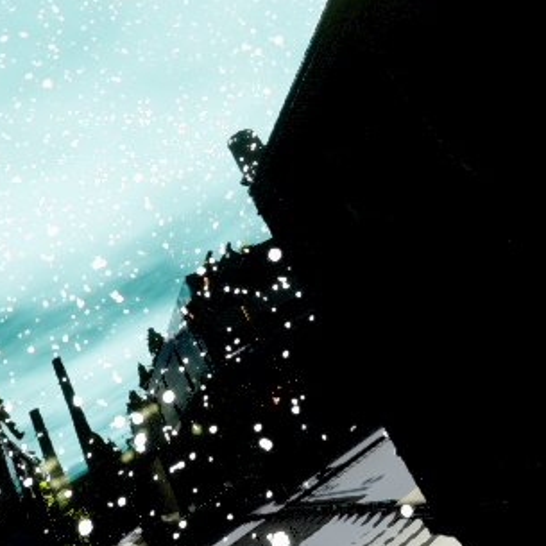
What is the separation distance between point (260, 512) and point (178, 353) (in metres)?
15.3

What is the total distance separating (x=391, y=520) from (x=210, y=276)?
391 inches

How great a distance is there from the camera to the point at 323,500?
2157 cm

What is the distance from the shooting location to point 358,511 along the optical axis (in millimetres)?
15761

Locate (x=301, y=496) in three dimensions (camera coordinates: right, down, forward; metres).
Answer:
(1.18, 8.32, 24.53)

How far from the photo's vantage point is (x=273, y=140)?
5261mm

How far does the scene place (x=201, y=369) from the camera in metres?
36.0

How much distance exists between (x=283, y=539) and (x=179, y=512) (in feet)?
77.3

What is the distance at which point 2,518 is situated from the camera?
3467cm

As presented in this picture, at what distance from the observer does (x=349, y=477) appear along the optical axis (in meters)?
23.1

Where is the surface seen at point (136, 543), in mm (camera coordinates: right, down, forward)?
(-13521, 26145, 65387)

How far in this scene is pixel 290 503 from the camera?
959 inches

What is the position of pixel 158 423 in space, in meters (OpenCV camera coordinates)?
(-12.21, 15.34, 67.22)

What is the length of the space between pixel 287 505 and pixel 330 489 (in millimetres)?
2107

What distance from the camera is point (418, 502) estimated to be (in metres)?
6.00

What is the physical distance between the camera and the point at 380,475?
19.8 metres
